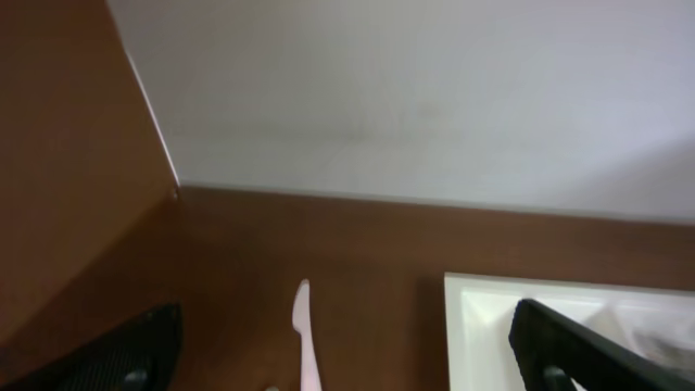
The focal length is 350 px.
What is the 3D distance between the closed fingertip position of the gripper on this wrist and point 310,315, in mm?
375

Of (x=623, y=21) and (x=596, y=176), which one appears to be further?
(x=596, y=176)

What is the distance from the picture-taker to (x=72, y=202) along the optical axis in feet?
1.75

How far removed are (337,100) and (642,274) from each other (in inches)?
19.17

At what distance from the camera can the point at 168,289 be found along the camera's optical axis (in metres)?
0.50

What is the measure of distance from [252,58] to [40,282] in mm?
450

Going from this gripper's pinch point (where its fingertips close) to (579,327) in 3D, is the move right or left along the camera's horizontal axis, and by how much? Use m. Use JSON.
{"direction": "right", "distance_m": 0.050}

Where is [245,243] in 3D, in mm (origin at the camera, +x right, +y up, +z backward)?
(-166, -76, -570)

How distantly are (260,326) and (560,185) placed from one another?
0.49 metres

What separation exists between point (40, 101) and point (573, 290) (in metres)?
0.72

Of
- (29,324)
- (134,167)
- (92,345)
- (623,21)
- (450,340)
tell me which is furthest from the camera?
(134,167)

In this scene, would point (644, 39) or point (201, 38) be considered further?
point (201, 38)

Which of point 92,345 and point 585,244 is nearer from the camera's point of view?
point 92,345

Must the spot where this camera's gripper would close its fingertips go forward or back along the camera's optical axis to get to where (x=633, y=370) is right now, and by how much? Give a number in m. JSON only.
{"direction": "back", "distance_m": 0.037}

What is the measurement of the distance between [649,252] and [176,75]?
2.555 feet

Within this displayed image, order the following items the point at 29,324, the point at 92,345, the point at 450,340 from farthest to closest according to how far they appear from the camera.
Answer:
the point at 29,324 → the point at 450,340 → the point at 92,345

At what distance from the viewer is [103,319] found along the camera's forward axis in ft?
1.53

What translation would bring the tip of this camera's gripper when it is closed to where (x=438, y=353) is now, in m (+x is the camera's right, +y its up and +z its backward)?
(0.101, -0.142, -0.297)

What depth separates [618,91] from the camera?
463 mm

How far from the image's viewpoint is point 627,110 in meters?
0.47

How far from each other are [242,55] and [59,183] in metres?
0.33

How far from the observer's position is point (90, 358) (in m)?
0.06

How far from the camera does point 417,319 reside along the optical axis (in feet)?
1.41

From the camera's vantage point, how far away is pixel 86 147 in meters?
0.55

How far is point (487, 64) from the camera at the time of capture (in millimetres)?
482

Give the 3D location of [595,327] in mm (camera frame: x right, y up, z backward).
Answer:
(272, -144, -384)

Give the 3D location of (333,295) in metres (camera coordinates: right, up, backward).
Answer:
(-0.020, -0.133, -0.471)
